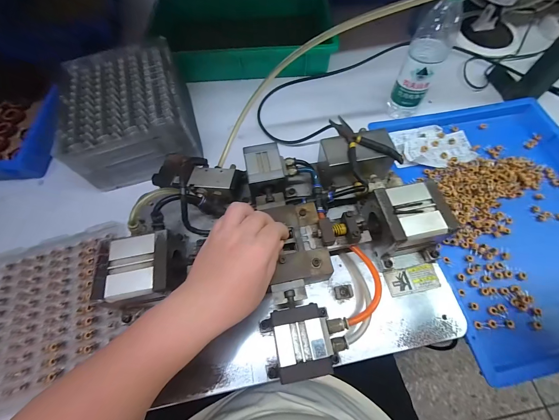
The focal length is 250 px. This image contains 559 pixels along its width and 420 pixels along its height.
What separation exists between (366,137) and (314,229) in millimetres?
158

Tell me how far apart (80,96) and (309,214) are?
18.36 inches

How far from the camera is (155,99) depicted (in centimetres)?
43.0

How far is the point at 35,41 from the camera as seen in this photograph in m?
0.90

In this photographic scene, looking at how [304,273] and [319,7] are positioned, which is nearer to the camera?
[304,273]

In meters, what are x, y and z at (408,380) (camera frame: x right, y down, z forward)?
(0.467, 0.617, 0.909)

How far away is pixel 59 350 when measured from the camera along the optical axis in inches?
13.19

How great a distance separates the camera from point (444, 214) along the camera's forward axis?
308mm

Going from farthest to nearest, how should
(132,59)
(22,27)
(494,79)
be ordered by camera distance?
(22,27), (494,79), (132,59)

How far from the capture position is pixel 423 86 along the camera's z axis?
1.517 ft

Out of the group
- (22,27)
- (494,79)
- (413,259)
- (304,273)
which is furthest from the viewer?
(22,27)

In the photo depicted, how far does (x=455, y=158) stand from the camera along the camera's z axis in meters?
0.47

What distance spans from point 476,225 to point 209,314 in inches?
17.04

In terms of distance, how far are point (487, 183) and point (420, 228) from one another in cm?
23.6

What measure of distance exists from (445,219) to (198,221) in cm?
34.3

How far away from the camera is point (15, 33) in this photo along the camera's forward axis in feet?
2.70

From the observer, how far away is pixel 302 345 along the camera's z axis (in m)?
0.25

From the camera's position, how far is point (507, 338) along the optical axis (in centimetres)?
33.5

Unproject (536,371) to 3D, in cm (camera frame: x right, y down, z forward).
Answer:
(31.7, 19.9, 30.9)

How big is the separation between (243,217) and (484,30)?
0.80 meters

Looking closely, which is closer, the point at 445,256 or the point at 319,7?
the point at 445,256

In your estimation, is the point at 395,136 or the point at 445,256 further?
the point at 395,136

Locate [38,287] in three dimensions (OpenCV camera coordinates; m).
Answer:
(-0.367, 0.117, 0.381)
